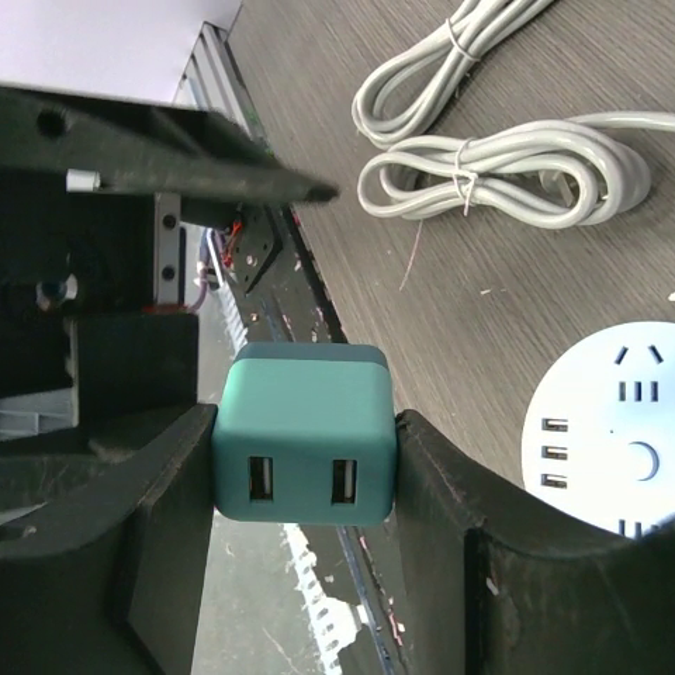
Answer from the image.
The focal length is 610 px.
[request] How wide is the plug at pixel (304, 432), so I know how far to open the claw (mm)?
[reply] 38
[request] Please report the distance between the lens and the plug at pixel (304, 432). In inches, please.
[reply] 5.0
